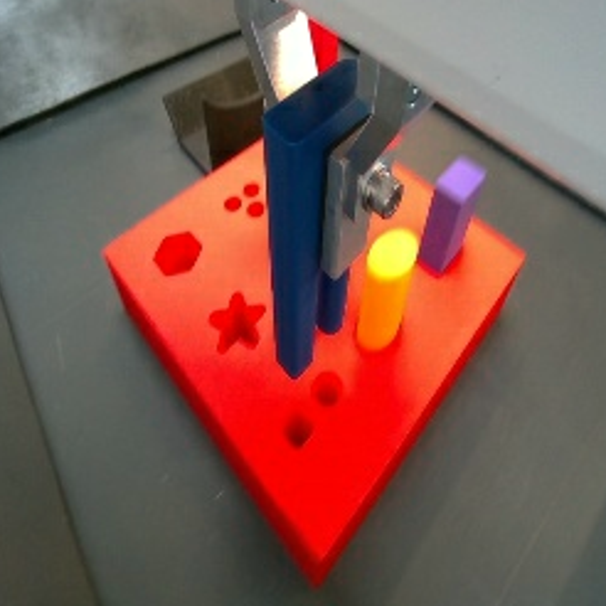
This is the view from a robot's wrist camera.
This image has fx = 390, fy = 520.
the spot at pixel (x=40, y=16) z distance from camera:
46.8 centimeters.
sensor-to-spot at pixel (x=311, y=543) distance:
19.0 centimeters.
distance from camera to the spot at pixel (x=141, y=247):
29.1 centimeters.
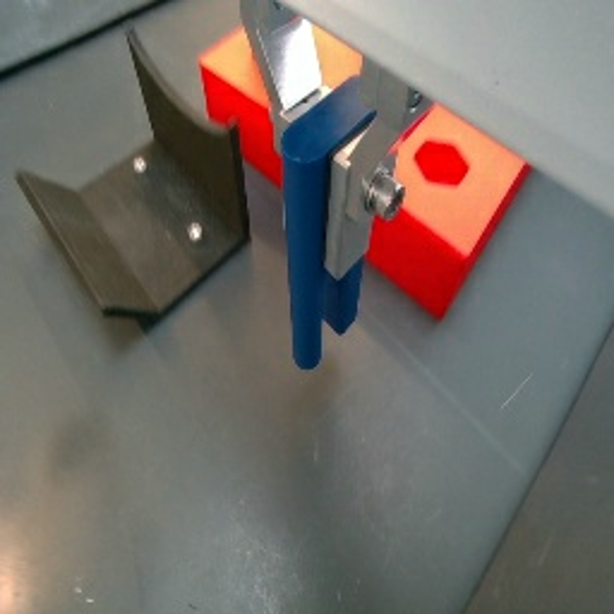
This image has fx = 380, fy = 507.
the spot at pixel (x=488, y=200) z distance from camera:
22.6 centimeters.
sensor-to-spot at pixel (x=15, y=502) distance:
19.7 centimeters.
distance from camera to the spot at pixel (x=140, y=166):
29.3 centimeters.
